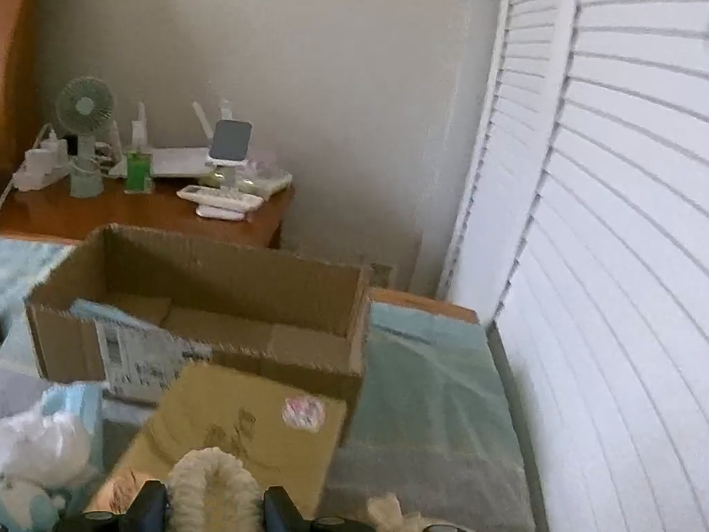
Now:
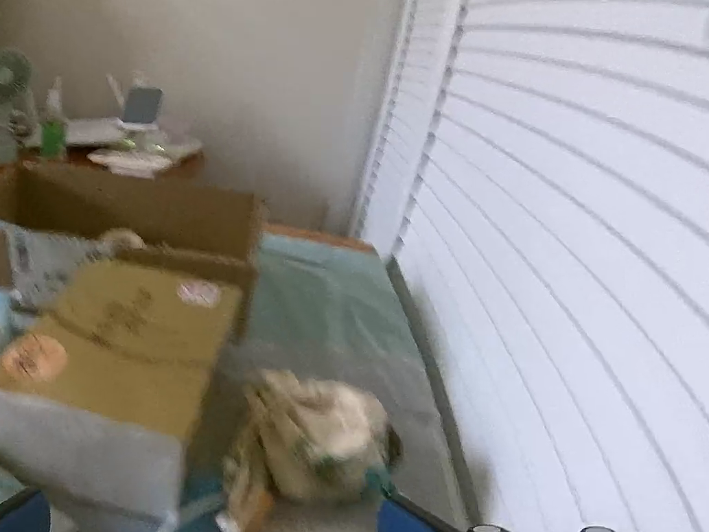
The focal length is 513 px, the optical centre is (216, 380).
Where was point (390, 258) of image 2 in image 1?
[490, 323]
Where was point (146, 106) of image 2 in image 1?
[235, 141]
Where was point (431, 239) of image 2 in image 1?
[535, 314]
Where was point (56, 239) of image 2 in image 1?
[149, 333]
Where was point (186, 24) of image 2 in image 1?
[272, 49]
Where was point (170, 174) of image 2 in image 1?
[260, 211]
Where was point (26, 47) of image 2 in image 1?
[106, 71]
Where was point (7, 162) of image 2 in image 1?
[91, 194]
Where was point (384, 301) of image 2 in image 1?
[485, 384]
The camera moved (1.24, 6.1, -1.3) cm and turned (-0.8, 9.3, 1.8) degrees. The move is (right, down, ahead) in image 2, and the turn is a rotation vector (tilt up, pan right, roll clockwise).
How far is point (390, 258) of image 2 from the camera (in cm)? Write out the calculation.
In image 1: (490, 323)
Lens distortion: too large to triangulate
Estimated depth ≈ 55.2 cm
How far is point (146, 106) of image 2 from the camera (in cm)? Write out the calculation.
In image 1: (235, 141)
Lens distortion: too large to triangulate
Estimated depth ≈ 74.7 cm
